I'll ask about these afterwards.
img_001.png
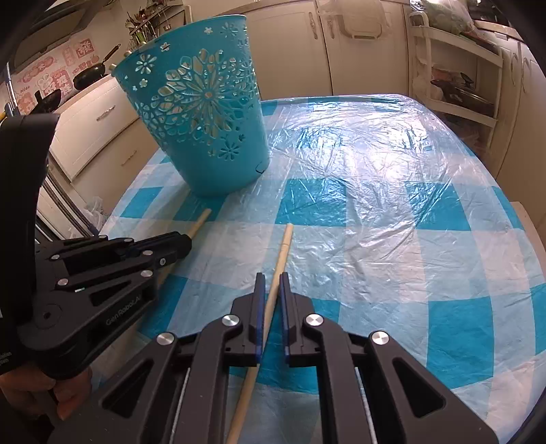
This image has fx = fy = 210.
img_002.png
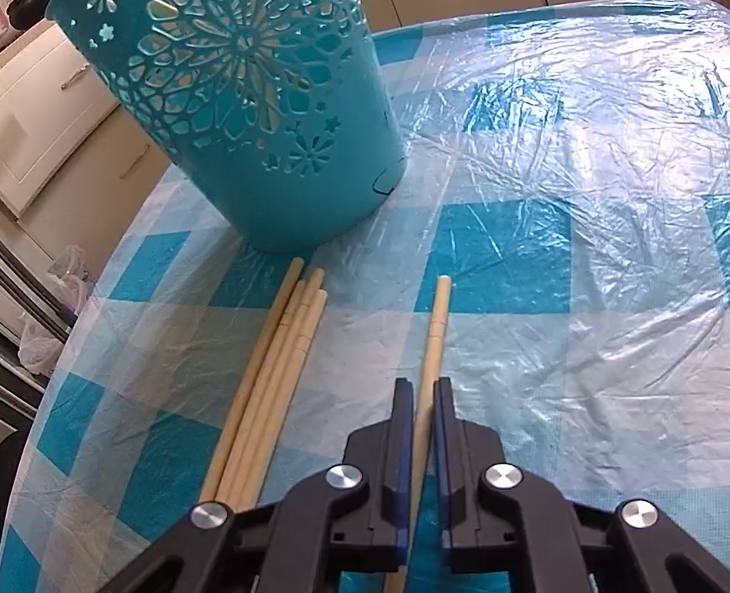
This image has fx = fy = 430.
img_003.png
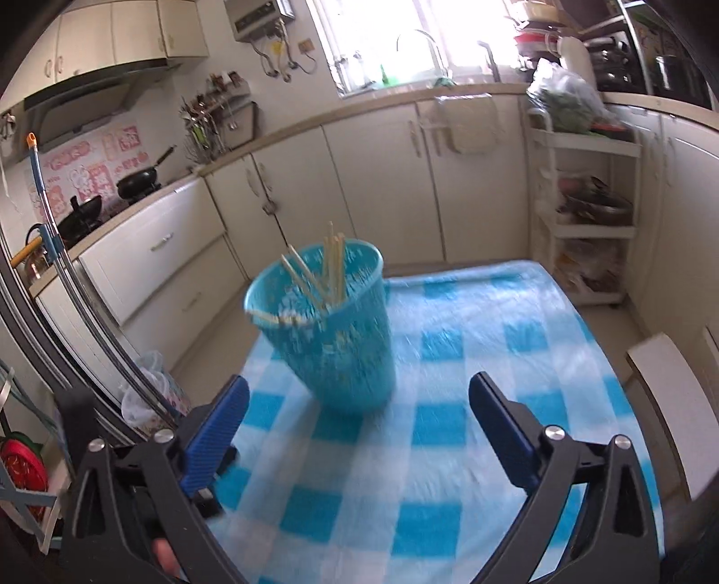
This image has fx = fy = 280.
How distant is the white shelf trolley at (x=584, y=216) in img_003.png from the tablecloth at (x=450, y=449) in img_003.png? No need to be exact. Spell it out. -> Eighty-two centimetres
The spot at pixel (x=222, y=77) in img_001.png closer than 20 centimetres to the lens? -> Yes
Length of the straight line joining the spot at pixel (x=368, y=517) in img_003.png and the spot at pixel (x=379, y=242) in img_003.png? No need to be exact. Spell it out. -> One hundred eight centimetres
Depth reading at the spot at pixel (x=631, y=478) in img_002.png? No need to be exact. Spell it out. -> Nine centimetres
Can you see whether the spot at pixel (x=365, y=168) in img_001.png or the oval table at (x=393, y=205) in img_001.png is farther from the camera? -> The spot at pixel (x=365, y=168) in img_001.png
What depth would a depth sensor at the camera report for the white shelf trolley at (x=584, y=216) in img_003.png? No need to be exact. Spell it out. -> Sixty centimetres
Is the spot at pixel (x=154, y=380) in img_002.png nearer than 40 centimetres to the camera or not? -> Yes
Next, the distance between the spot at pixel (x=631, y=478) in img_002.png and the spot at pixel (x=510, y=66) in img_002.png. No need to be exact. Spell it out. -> Twenty-four centimetres
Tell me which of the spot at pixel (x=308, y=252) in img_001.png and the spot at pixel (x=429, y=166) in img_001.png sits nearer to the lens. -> The spot at pixel (x=308, y=252) in img_001.png
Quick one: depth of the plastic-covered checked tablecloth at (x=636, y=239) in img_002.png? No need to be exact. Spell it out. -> Thirteen centimetres
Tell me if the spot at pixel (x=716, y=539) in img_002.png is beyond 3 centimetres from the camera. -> Yes
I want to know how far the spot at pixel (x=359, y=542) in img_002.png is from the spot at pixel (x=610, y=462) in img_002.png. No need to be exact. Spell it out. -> Seven centimetres
